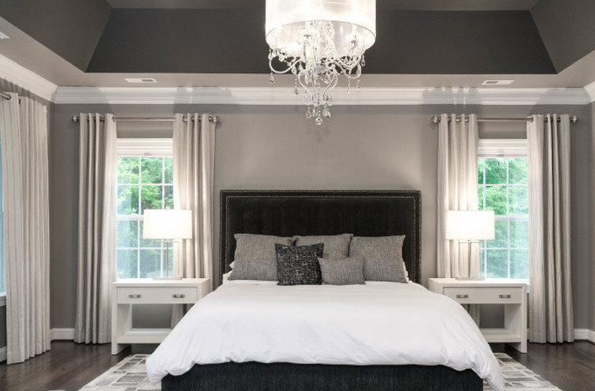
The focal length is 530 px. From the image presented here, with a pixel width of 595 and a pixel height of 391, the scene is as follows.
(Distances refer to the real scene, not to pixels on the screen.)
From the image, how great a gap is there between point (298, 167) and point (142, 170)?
1654 millimetres

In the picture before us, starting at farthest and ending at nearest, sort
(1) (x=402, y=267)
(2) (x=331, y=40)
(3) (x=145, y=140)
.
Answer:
1. (3) (x=145, y=140)
2. (1) (x=402, y=267)
3. (2) (x=331, y=40)

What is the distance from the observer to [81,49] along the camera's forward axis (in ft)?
15.4

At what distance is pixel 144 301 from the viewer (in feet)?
16.0

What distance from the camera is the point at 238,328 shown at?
3279 millimetres

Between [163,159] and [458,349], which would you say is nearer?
[458,349]

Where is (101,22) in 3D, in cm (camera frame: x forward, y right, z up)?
(471, -170, 150)

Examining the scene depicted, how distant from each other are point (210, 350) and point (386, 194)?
9.03ft

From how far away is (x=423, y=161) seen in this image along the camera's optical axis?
5524 mm

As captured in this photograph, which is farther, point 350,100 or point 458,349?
point 350,100

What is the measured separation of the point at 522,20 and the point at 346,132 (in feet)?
6.31

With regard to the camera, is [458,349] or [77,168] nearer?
[458,349]

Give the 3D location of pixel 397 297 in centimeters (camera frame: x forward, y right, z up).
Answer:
(361, 68, -70)

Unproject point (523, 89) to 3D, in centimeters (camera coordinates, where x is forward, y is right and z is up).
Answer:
(541, 230, 107)

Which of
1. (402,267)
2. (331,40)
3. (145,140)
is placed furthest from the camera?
(145,140)

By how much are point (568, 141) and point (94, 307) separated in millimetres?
5030

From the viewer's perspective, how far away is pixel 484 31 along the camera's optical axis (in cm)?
477

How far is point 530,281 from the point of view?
532cm

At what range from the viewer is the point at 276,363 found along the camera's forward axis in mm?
3284

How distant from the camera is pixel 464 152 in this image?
17.8 feet

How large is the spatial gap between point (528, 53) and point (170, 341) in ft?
12.8

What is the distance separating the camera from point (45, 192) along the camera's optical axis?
5010mm

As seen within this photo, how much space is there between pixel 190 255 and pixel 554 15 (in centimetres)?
392
